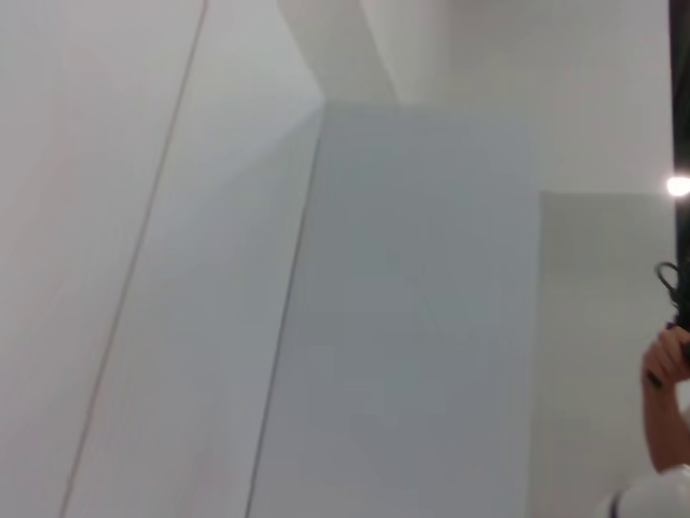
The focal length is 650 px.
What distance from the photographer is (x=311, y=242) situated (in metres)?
1.095

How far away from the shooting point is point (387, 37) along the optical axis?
1.640 meters

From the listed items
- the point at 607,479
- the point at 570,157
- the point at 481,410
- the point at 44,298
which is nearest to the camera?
the point at 44,298

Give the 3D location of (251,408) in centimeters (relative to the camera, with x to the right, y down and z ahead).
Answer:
(-12.4, 21.1, 94.7)

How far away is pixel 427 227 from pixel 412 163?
125 mm

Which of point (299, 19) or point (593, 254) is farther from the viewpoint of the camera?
point (593, 254)

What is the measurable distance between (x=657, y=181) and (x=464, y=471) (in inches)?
57.56

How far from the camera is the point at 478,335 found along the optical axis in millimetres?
965

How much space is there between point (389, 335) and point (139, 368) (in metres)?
0.413

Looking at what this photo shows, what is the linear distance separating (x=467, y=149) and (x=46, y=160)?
710 millimetres

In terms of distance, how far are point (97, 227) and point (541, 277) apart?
160.6cm

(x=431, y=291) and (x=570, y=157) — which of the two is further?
(x=570, y=157)

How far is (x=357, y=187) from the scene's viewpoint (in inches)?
44.11

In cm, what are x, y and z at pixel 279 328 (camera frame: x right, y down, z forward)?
(-9.2, 10.6, 103.9)

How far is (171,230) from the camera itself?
2.473 ft

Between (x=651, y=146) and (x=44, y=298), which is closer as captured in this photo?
(x=44, y=298)

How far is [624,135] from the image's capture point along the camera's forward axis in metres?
2.099

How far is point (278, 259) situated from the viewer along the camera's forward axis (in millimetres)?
1033

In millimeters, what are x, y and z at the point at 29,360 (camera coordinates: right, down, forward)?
(-260, 84, 560)

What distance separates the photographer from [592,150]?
83.22 inches

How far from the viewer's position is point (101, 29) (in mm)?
640

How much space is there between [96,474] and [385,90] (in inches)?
47.74

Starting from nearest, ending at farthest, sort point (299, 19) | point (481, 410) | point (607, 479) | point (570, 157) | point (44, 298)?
point (44, 298), point (481, 410), point (299, 19), point (607, 479), point (570, 157)
